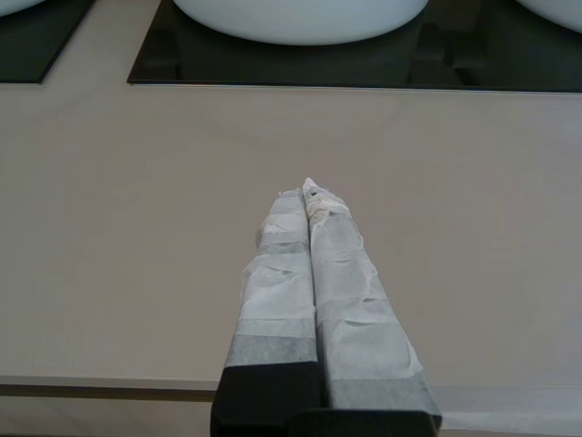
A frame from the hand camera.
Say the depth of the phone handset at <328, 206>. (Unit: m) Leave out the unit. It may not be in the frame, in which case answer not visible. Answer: not visible
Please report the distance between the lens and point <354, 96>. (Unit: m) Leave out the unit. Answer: 0.355
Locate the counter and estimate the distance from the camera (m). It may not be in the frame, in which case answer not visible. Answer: <51, 234>, 0.263m
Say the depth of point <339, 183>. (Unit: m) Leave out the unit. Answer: 0.295
